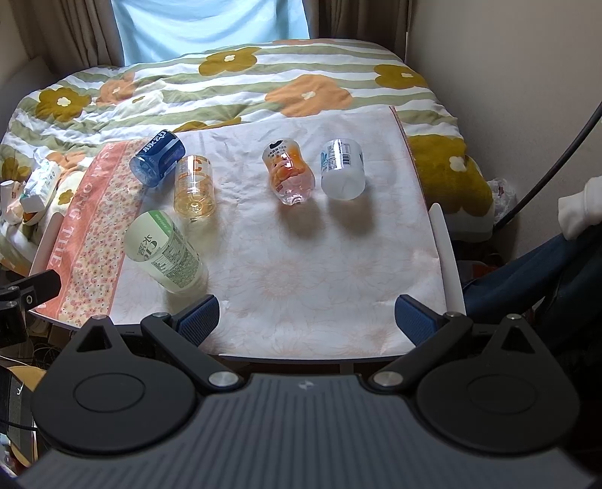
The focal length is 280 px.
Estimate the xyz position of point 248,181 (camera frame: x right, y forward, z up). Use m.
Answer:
(-0.087, 0.424, 0.077)

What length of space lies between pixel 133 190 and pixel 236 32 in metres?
1.368

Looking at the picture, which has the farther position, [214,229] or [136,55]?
[136,55]

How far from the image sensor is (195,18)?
1.155m

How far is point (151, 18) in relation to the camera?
108.2 centimetres

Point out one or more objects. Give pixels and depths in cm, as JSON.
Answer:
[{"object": "blue cup", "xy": [158, 157], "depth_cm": 39.7}, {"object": "yellow cup", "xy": [195, 186], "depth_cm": 35.3}, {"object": "green-labelled cup", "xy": [166, 251], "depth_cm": 25.5}, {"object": "orange cup", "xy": [290, 170], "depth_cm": 35.5}, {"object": "white cup", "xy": [342, 169], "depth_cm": 35.6}]

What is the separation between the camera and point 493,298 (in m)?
0.410

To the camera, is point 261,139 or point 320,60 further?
point 320,60

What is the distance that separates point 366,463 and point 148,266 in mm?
274

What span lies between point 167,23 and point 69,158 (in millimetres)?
988

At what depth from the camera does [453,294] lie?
293 millimetres

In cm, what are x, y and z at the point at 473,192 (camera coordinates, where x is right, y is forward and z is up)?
(39.2, 56.4, 9.0)

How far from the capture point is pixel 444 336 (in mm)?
74

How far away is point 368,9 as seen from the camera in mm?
1098

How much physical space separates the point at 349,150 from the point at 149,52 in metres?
1.664

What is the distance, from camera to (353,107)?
81.3cm

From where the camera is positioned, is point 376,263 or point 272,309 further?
point 376,263

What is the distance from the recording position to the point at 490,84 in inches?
27.39
